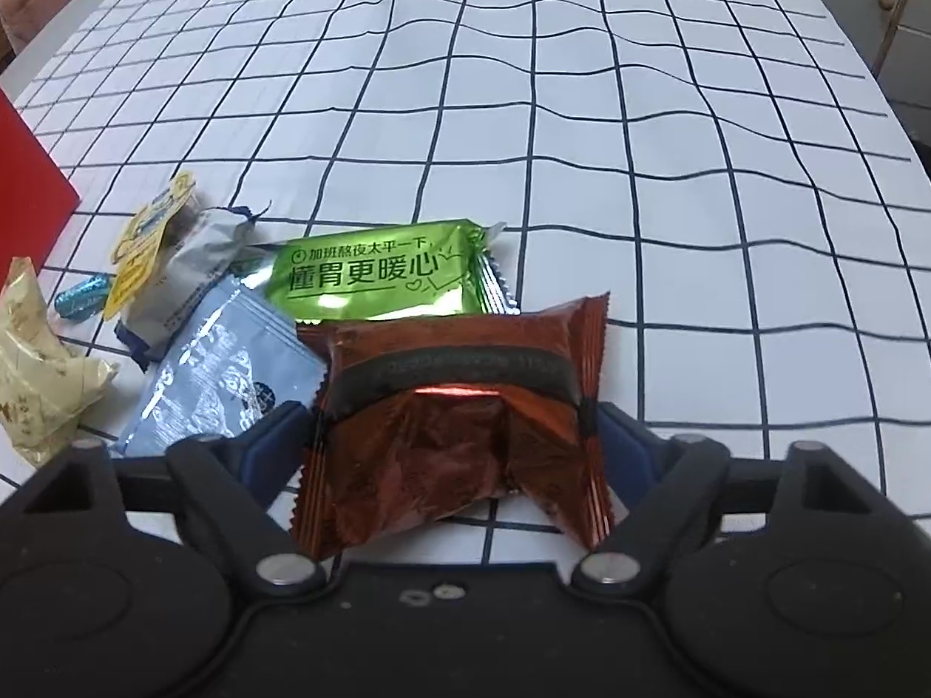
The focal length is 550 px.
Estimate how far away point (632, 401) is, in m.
0.181
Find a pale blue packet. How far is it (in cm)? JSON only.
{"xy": [219, 369], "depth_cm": 17.6}
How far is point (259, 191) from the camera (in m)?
0.256
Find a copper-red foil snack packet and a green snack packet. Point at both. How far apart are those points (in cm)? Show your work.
Copper-red foil snack packet: at (456, 416), depth ≈ 12.3 cm
Green snack packet: at (379, 278), depth ≈ 19.6 cm
Difference in the image plane ≈ 4.2 cm
Depth difference = 19.6 − 12.3 = 7.3 cm
Straight-line distance = √(difference in the image plane² + depth difference²) = √(4.2² + 7.3²) = 8.4 cm
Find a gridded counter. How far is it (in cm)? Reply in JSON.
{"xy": [610, 110], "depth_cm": 26.1}
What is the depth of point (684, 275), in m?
0.205
